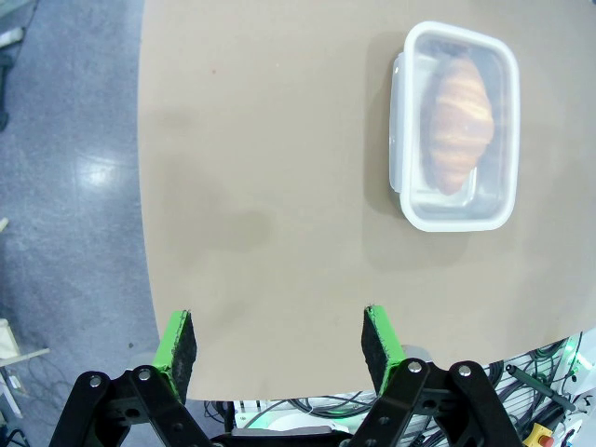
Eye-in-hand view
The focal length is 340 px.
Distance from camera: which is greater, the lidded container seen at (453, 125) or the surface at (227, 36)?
The lidded container seen at (453, 125)
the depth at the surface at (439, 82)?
About 31.8 cm
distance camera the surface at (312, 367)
About 38.4 cm
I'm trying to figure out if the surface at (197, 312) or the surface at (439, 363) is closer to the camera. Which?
The surface at (197, 312)
